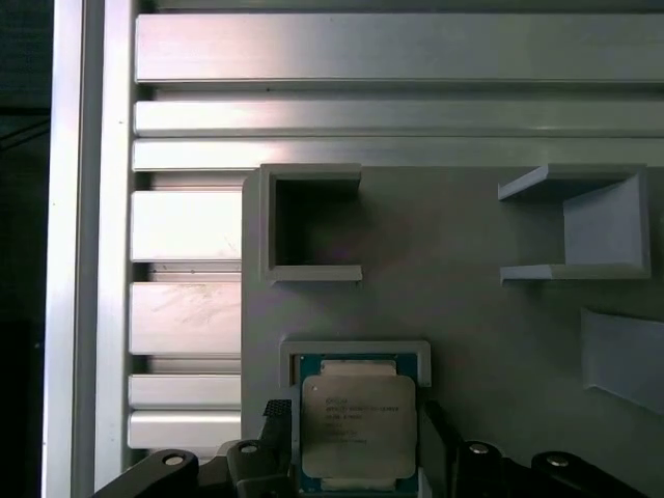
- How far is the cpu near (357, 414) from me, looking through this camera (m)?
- Looks like 0.153 m.
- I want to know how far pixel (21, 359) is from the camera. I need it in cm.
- That's 100.5 cm.
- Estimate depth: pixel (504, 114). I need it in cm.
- Pixel (504, 114) sits about 18.1 cm away.
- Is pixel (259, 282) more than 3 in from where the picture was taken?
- Yep.
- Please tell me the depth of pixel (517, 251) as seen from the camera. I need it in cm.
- 17.1 cm or so.
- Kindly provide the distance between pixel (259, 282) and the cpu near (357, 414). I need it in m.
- Close to 0.064 m.
